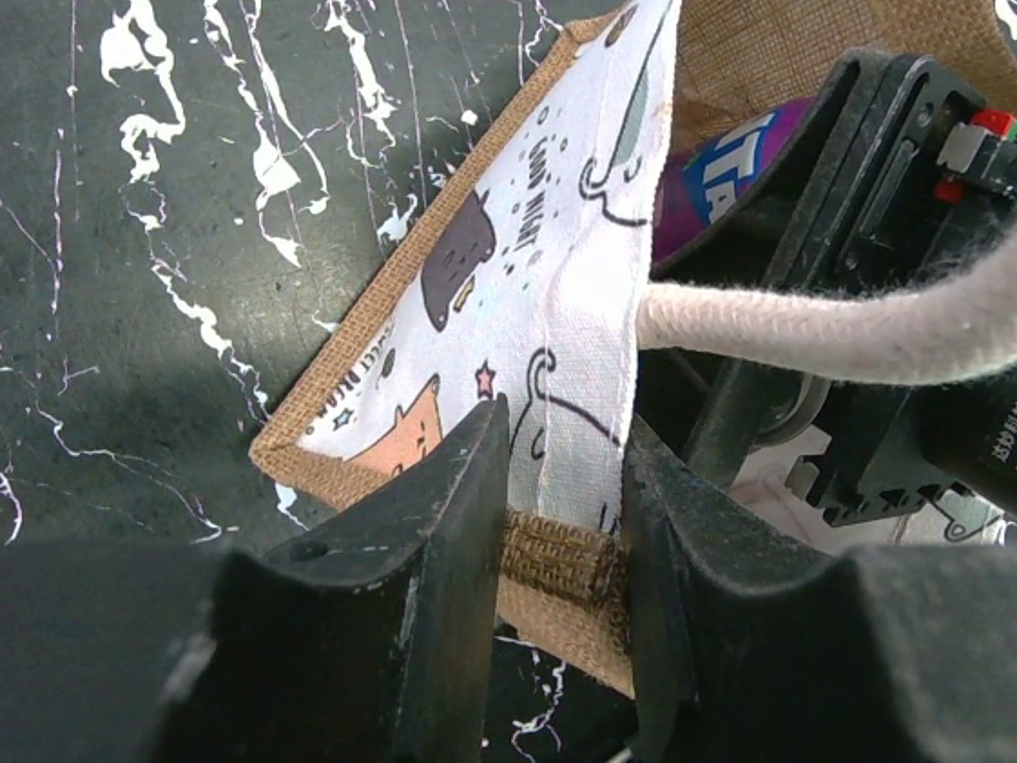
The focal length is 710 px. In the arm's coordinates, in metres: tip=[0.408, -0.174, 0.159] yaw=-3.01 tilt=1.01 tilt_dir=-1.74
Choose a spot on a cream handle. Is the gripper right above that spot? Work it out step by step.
Cream handle: at (943, 301)
Going straight down, the gripper lands at: (558, 423)
Error right in the picture ≈ 0.011 m
Error up in the picture ≈ 0.019 m
Picture right, in the arm's axes = (cos(yaw), sin(yaw)) = (cos(-3.01), sin(-3.01)) = (-0.991, -0.131)
Picture up, in the arm's axes = (-sin(yaw), cos(yaw)) = (0.131, -0.991)
Move = error right × picture right + error up × picture up = 0.011 × (-0.991, -0.131) + 0.019 × (0.131, -0.991) = (-0.008, -0.020) m
New position = tip + move = (0.408, -0.174) + (-0.008, -0.020) = (0.400, -0.194) m
Distance to move = √((-0.008)² + (-0.020)²) = 0.022 m
Lined up (within 0.02 m)? 0.022 ≥ 0.02, so no
